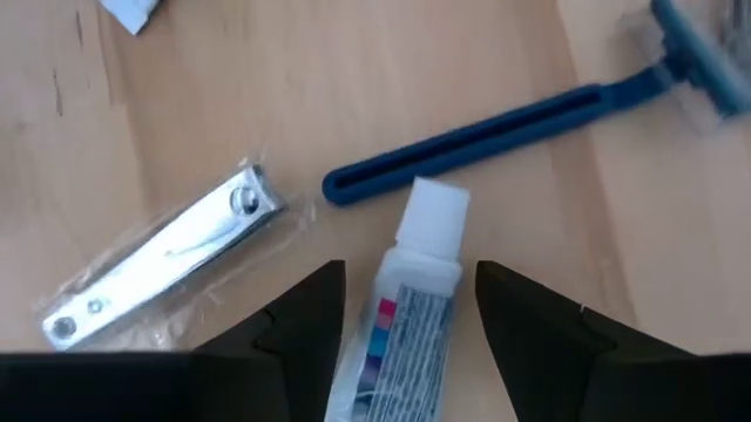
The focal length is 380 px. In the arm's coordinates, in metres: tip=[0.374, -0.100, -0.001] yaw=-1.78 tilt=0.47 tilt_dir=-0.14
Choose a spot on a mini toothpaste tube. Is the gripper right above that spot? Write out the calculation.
Mini toothpaste tube: pixel (411, 311)
Spot straight below the gripper: (413, 280)
Offset right in the image ≈ -0.001 m
Offset up in the image ≈ -0.007 m
Image right, in the arm's axes = (cos(yaw), sin(yaw)) = (cos(-1.78), sin(-1.78)) = (-0.208, -0.978)
Image up, in the arm's axes = (-sin(yaw), cos(yaw)) = (0.978, -0.208)
Move = offset right × image right + offset up × image up = -0.001 × (-0.208, -0.978) + (-0.007) × (0.978, -0.208) = (-0.007, 0.002) m
Target = tip + move = (0.374, -0.100) + (-0.007, 0.002) = (0.367, -0.098) m
Length of the move = √((-0.007)² + 0.002²) = 0.007 m
Lined up (within 0.02 m)? 0.007 < 0.02, so yes
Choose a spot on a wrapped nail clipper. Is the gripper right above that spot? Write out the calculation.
Wrapped nail clipper: pixel (164, 271)
Spot straight below the gripper: (413, 280)
Offset right in the image ≈ -0.069 m
Offset up in the image ≈ 0.003 m
Image right, in the arm's axes = (cos(yaw), sin(yaw)) = (cos(-1.78), sin(-1.78)) = (-0.208, -0.978)
Image up, in the arm's axes = (-sin(yaw), cos(yaw)) = (0.978, -0.208)
Move = offset right × image right + offset up × image up = -0.069 × (-0.208, -0.978) + 0.003 × (0.978, -0.208) = (0.017, 0.067) m
Target = tip + move = (0.374, -0.100) + (0.017, 0.067) = (0.391, -0.033) m
Length of the move = √(0.017² + 0.067²) = 0.069 m
Lined up (within 0.02 m)? 0.069 ≥ 0.02, so no
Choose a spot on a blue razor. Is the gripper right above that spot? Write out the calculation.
Blue razor: pixel (528, 117)
Spot straight below the gripper: (413, 280)
Offset right in the image ≈ 0.033 m
Offset up in the image ≈ 0.046 m
Image right, in the arm's axes = (cos(yaw), sin(yaw)) = (cos(-1.78), sin(-1.78)) = (-0.208, -0.978)
Image up, in the arm's axes = (-sin(yaw), cos(yaw)) = (0.978, -0.208)
Move = offset right × image right + offset up × image up = 0.033 × (-0.208, -0.978) + 0.046 × (0.978, -0.208) = (0.038, -0.042) m
Target = tip + move = (0.374, -0.100) + (0.038, -0.042) = (0.412, -0.142) m
Length of the move = √(0.038² + (-0.042)²) = 0.057 m
Lined up (within 0.02 m)? 0.057 ≥ 0.02, so no
